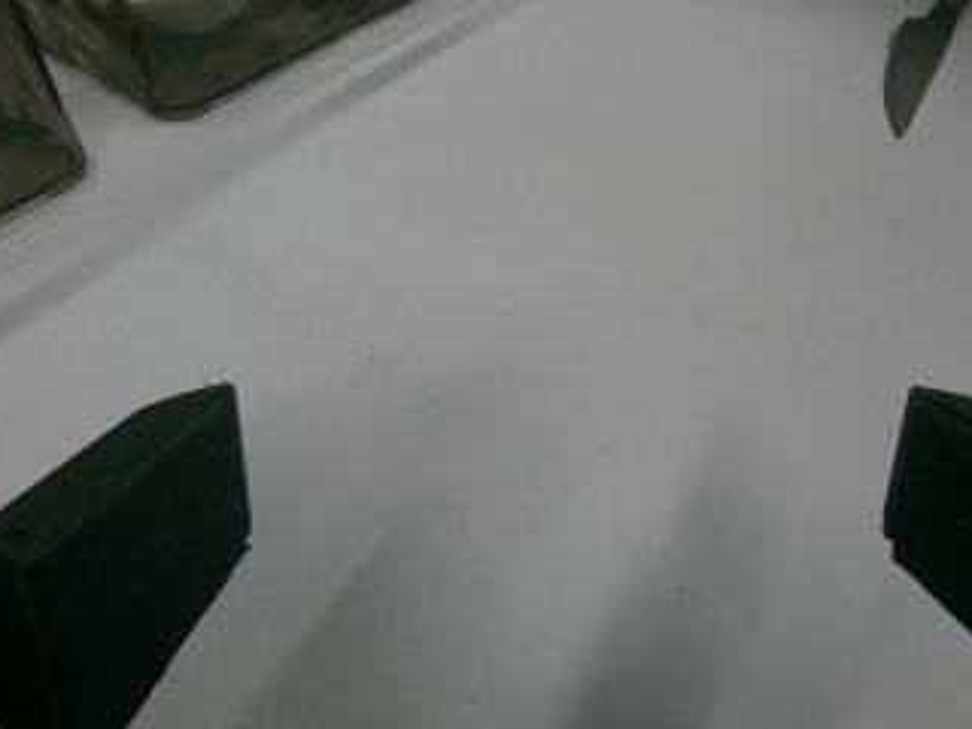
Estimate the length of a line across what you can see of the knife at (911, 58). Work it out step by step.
Actual size ≈ 2.0 cm
Opposite edges: (891, 48), (934, 70)
Size in pixels = √((934 − 891)² + (70 − 48)²) = 48 px
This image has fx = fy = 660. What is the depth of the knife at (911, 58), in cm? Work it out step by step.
Depth = focal length × actual size ÷ size in pixels = 660 × 2.0 ÷ 48 = 27.5 cm
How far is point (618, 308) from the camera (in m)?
0.170
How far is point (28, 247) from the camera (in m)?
0.160
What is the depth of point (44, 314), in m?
0.148
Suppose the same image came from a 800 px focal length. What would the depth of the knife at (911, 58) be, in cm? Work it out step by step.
Depth = focal length × actual size ÷ size in pixels = 800 × 2.0 ÷ 48 = 33.3 cm
